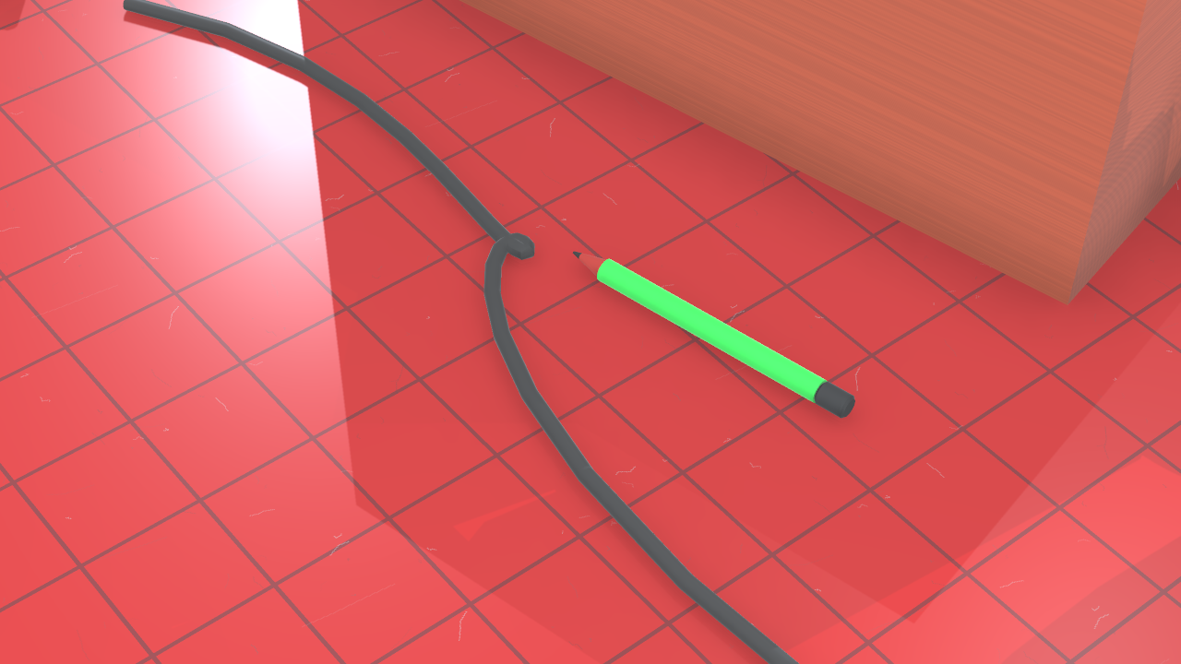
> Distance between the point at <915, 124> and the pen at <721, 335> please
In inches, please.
4.3 inches.
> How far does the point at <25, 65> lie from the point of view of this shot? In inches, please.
34.3 inches.
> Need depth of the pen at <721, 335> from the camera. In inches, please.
29.9 inches.
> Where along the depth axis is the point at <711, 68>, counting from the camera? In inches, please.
32.8 inches.
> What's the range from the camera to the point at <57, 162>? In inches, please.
32.6 inches.
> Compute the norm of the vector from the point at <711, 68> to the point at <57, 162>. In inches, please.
10.3 inches.
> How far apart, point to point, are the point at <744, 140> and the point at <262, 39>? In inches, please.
8.1 inches.
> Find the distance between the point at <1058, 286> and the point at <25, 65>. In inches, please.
16.9 inches.
